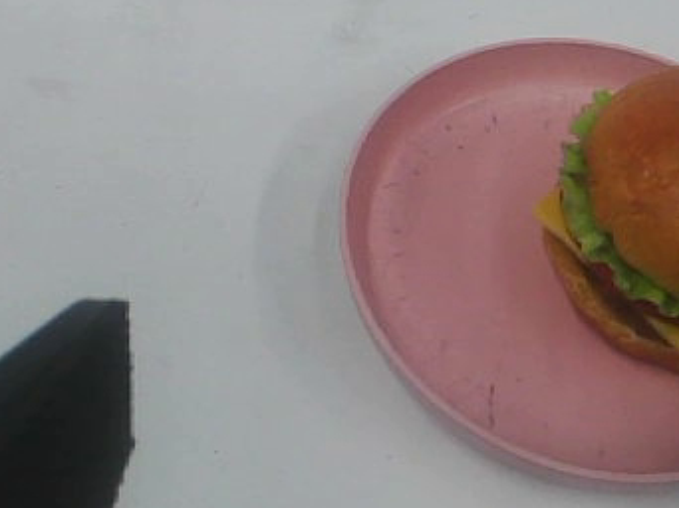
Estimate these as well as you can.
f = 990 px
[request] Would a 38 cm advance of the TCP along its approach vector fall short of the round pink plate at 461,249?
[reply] no
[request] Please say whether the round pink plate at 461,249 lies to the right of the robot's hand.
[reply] yes
